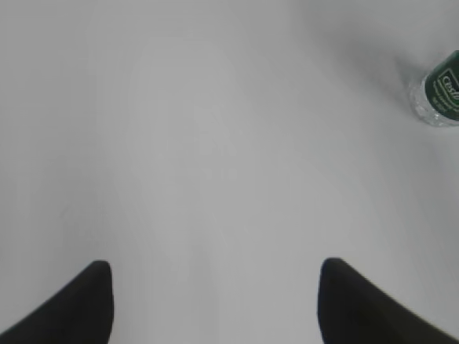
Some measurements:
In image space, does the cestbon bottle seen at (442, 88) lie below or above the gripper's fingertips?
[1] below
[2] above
[2]

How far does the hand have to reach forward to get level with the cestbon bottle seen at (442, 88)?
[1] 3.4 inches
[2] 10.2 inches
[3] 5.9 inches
[2]

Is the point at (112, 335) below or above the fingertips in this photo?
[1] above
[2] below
[2]

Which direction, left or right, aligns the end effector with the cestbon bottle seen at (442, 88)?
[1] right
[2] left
[1]

